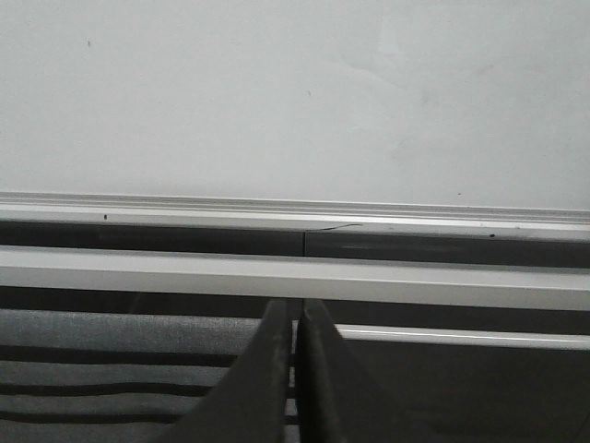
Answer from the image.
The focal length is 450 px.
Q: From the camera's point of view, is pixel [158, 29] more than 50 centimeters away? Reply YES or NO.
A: NO
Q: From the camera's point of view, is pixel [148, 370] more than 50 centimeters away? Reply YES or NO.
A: NO
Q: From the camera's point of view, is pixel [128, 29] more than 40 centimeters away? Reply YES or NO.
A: NO
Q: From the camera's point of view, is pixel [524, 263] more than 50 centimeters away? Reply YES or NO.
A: NO
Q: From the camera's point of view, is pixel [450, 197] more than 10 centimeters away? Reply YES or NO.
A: YES
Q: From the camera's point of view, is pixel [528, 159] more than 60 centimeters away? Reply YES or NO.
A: NO
